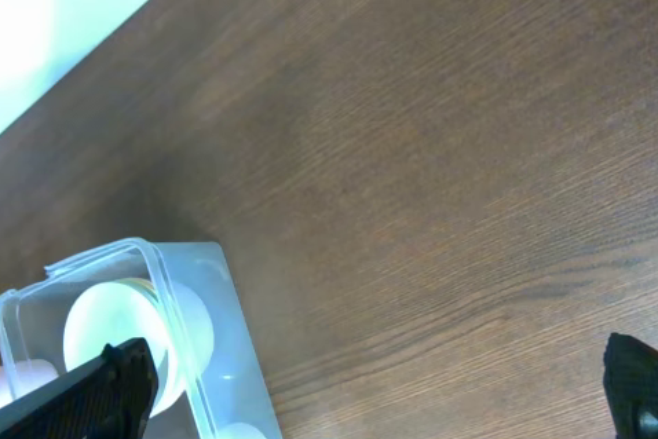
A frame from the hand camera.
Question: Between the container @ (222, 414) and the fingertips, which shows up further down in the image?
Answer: The container @ (222, 414).

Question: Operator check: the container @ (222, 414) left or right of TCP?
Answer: Left.

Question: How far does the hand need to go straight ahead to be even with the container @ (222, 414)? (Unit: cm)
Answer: 16.3 centimetres.

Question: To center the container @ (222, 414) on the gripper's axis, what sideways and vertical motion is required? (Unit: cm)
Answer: Left 11.1 centimetres; down 21.4 centimetres.

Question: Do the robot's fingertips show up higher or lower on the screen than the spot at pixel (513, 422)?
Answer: Higher.

